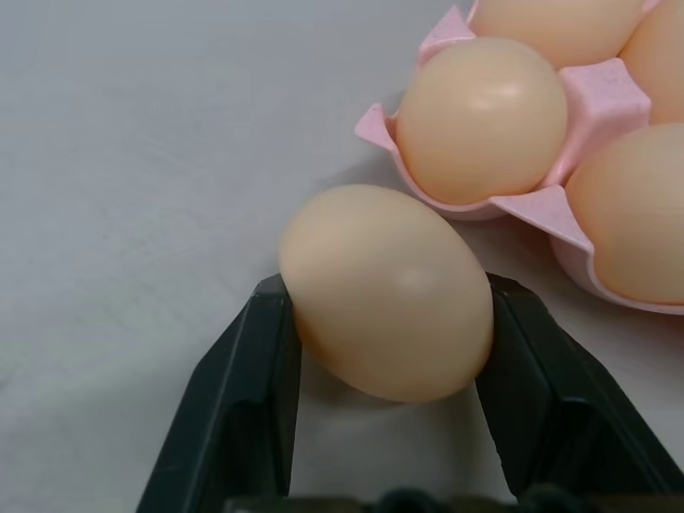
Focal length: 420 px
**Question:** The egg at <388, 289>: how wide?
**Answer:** Roughly 37 mm.

